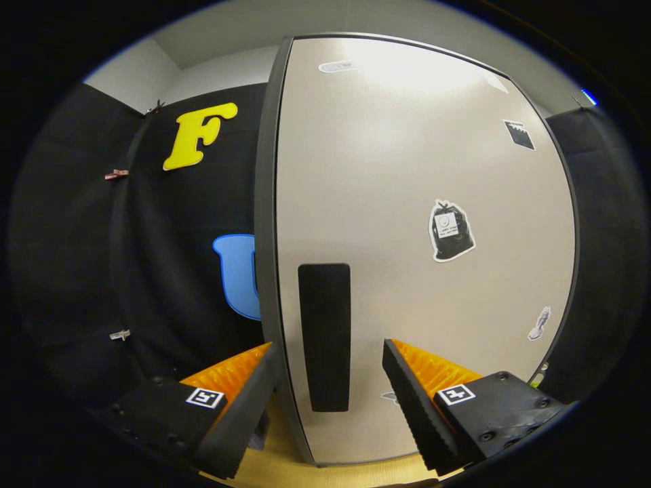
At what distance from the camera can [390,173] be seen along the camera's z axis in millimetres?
160

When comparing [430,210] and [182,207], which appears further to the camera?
[182,207]

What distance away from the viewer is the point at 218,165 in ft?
1.934

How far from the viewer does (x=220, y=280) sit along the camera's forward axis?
57.0 cm

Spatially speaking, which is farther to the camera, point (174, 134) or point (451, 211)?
point (174, 134)

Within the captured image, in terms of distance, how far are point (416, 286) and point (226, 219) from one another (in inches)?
22.12

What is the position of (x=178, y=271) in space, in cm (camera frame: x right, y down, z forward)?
(-44.9, 9.0, 56.8)

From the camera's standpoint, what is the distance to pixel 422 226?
0.524ft

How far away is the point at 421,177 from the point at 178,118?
927 mm

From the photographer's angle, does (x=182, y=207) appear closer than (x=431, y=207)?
No

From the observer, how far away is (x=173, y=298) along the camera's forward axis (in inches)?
21.97

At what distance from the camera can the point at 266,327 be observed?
177 mm

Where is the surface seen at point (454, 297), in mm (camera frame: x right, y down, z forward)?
(108, 51, 160)

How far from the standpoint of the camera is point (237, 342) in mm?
560

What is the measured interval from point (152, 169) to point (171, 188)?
0.510ft

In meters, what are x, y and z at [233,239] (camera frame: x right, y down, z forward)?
(-0.246, -0.015, 0.561)

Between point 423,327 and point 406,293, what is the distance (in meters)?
0.040

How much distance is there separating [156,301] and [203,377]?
2.274 ft

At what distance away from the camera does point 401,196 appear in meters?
0.160

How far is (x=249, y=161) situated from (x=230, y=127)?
191 mm

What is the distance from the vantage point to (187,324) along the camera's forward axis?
55.7 cm
